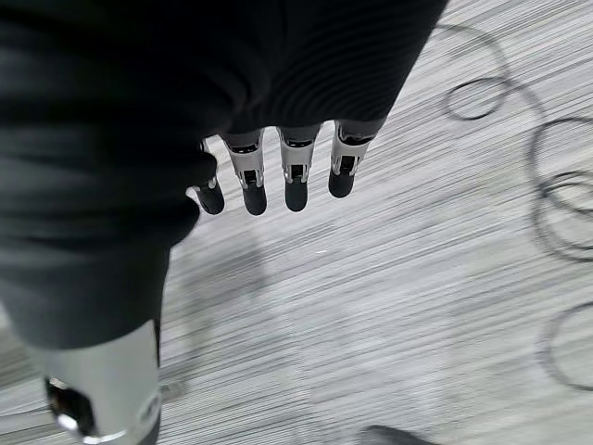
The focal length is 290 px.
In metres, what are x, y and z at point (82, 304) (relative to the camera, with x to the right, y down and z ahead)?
(-0.039, 0.013, 0.058)

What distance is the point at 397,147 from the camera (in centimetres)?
66.3

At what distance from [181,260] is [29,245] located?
0.75m

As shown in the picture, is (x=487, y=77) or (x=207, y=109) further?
(x=487, y=77)

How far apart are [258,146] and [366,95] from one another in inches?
2.87

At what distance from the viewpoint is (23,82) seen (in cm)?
4.0

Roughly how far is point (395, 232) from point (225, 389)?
0.52 meters

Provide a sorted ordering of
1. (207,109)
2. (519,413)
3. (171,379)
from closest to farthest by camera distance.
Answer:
(207,109), (519,413), (171,379)

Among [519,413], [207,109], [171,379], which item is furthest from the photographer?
[171,379]

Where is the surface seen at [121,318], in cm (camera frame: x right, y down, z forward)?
(-3.5, 1.8, 6.5)

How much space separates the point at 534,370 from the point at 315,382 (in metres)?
0.40

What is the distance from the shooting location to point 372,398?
1.918 ft

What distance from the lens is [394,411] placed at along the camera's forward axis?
56.9 centimetres

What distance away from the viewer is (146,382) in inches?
3.76

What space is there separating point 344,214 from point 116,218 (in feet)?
2.09

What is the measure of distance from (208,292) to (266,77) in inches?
27.77

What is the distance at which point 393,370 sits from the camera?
0.58m

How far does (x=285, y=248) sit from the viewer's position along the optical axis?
0.69 m

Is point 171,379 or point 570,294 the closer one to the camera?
point 570,294

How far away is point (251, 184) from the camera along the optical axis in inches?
7.09

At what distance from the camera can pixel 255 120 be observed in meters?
0.08

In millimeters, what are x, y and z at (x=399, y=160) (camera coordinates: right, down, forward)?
(265, -172, 657)
